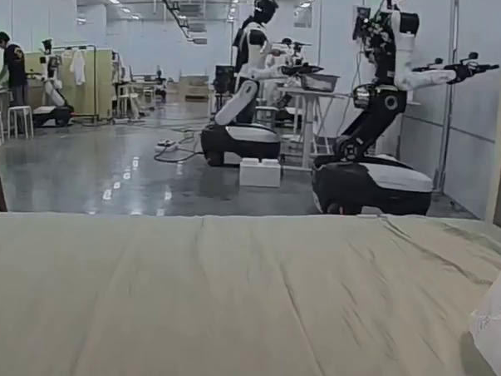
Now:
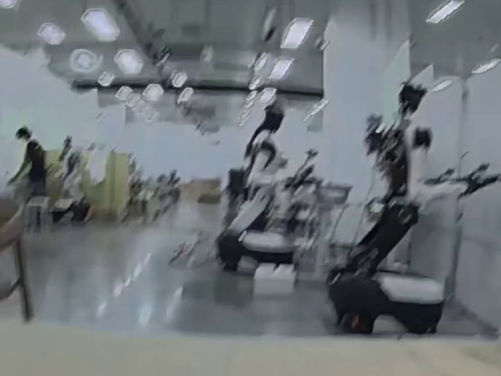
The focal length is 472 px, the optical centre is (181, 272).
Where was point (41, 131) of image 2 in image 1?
[19, 34]
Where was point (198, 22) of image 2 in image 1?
out of view
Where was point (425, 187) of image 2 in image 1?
[413, 73]
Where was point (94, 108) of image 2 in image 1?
[73, 11]
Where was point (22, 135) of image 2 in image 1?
out of view
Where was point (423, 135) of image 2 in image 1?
[410, 20]
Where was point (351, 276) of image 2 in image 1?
[337, 164]
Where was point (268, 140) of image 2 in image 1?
[255, 32]
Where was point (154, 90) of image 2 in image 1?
out of view
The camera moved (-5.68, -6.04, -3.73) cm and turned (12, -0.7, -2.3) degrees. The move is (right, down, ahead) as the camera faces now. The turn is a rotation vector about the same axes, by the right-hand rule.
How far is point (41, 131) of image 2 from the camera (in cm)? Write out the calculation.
Match in image 1: (19, 34)
Lens distortion: too large to triangulate
Depth ≈ 740.5 cm
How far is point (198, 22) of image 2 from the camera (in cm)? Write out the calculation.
Match in image 1: out of view, so can't triangulate
Depth ≈ 760.9 cm
